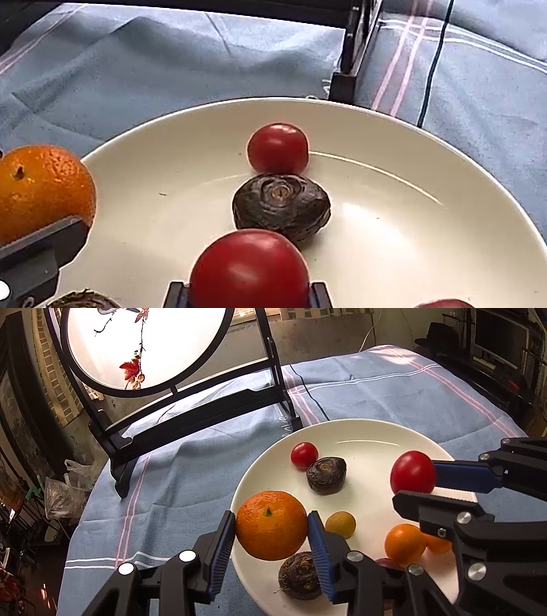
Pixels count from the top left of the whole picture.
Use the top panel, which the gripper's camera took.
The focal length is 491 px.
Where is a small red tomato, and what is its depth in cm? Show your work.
Position in the image: (278, 147)
Edges: (246, 148), (308, 148)
Apparent size = 308 - 246 = 62 px
Physical size ~ 3.2 cm
Distance from the camera = focal length * physical size / apparent size = 491 * 3.2 / 62 = 25.3 cm
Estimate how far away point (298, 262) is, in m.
0.115
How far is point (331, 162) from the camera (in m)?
0.268
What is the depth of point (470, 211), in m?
0.229
